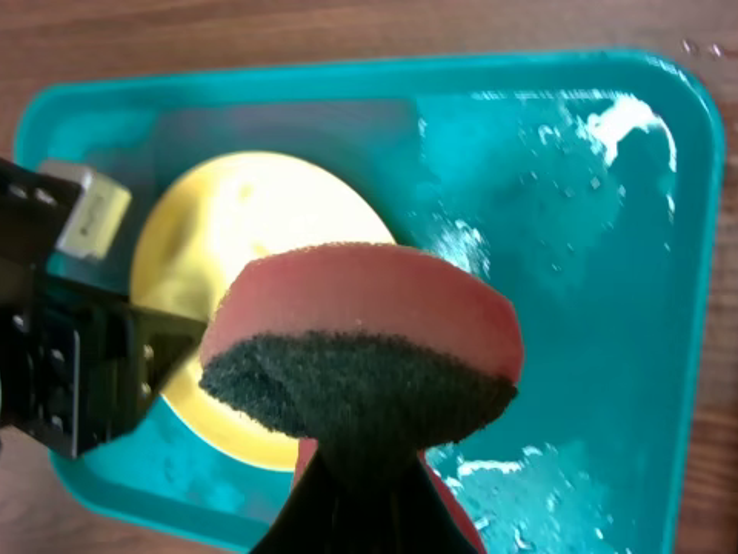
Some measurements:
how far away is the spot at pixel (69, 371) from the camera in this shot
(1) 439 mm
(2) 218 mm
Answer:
2
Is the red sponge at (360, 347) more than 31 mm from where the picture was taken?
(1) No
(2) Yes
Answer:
2
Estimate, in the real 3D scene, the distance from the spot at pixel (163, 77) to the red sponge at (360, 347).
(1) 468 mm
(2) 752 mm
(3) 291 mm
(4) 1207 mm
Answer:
3
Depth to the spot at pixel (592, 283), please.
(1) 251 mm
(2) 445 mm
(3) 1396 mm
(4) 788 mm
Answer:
1
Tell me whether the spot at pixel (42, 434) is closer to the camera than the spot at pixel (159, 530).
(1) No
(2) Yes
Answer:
2
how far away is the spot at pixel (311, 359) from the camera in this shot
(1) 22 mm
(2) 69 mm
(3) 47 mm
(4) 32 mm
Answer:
2
